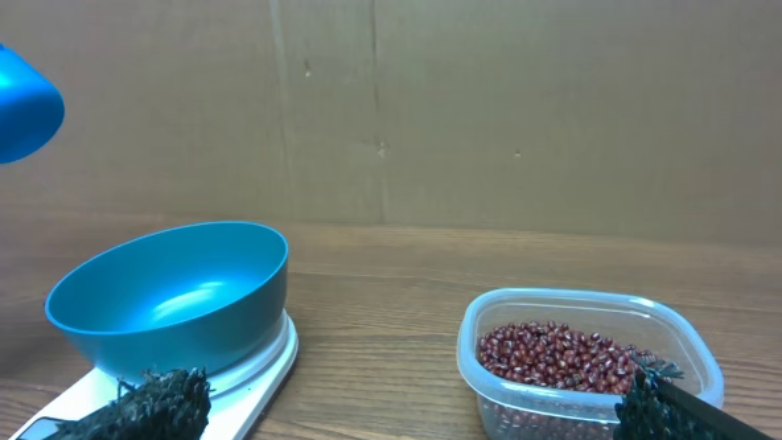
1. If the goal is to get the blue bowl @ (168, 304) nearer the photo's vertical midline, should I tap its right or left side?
Left.
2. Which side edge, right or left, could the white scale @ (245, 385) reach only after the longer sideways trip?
Right.
